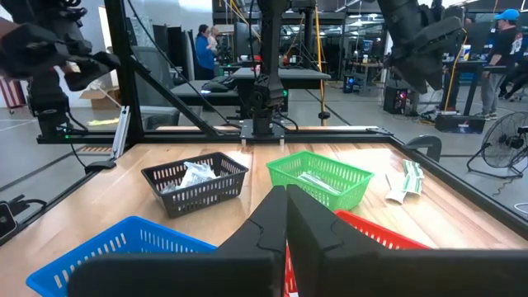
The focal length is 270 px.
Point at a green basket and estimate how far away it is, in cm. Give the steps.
Position in the image: (347, 178)
Opposite edges: (269, 163), (362, 195)
Size in the image = √((362 − 269)² + (195 − 163)²) = 98 px
Actual size ≈ 16.9 cm
Depth = focal length × actual size ÷ size in the image = 270 × 16.9 ÷ 98 = 46.6 cm
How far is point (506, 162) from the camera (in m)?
2.531
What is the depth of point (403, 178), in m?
0.547
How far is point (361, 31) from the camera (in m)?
4.022
